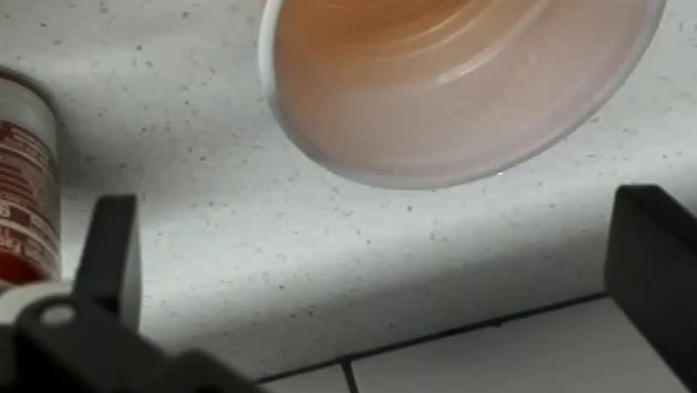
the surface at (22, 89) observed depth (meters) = 0.297
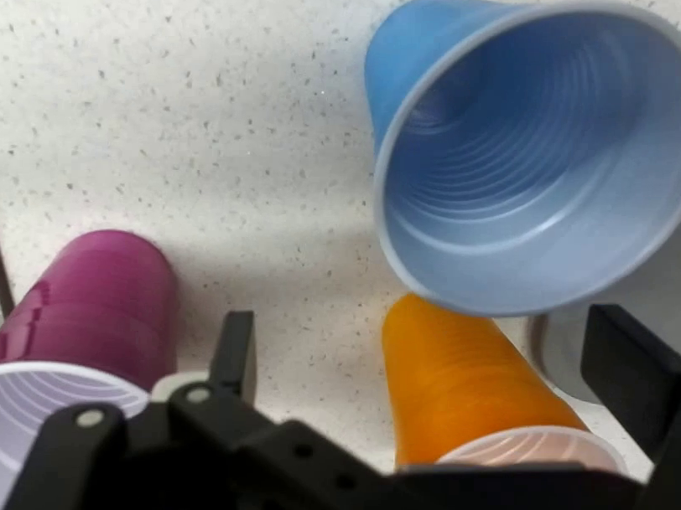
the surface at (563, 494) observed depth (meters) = 0.089
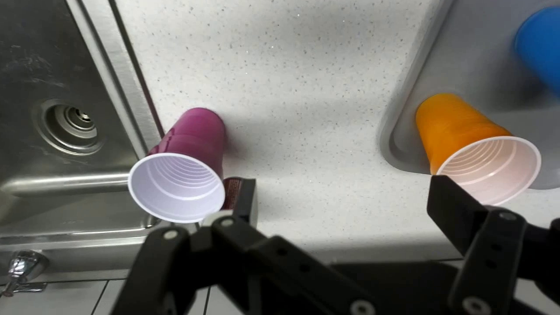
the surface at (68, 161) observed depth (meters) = 0.606
